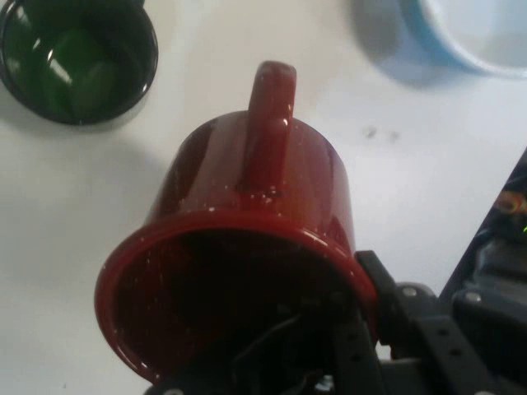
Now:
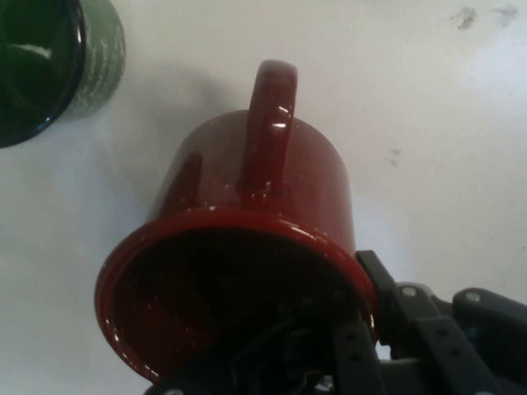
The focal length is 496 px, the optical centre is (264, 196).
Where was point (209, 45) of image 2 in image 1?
[208, 103]
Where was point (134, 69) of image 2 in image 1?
[150, 105]
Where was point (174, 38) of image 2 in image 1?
[185, 92]
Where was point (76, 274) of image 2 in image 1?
[53, 252]
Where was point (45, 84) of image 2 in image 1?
[79, 98]
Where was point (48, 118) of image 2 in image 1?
[121, 107]
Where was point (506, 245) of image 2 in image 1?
hidden
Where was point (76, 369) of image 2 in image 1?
[23, 340]
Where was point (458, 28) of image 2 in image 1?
[367, 134]
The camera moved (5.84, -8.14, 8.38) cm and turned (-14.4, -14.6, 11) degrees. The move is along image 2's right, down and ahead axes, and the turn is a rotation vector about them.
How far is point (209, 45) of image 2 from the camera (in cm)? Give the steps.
Match in image 1: (208, 103)
Lens distortion: small
Corrected for the turn = (208, 103) rotated by (14.4, 14.6, -11) degrees = (305, -34)
Disparity in x = 305 − 209 = 96 px
Pixels from centre = 305 − 264 = 41 px
Depth = (focal length × move right − pixels from centre × move ahead) ÷ disparity = (496 × 5.84 − 41 × 8.38) ÷ 96 = (2896.64 − 343.58) ÷ 96 = 2553.06 ÷ 96 = 26.6 cm
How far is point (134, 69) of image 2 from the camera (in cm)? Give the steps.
Match in image 1: (150, 105)
Lens distortion: small
Corrected for the turn = (150, 105) rotated by (14.4, 14.6, -11) degrees = (246, -15)
Disparity in x = 246 − 134 = 112 px
Pixels from centre = 246 − 264 = -18 px
Depth = (focal length × move right − pixels from centre × move ahead) ÷ disparity = (496 × 5.84 − (-18) × 8.38) ÷ 112 = (2896.64 − (-150.84)) ÷ 112 = 3047.48 ÷ 112 = 27.2 cm
